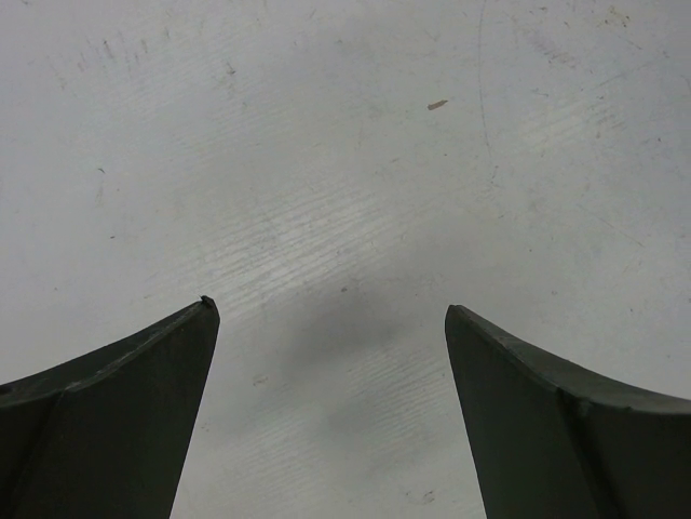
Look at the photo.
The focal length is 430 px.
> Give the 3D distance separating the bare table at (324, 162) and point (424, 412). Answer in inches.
6.2 inches
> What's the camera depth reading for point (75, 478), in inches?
2.9 inches
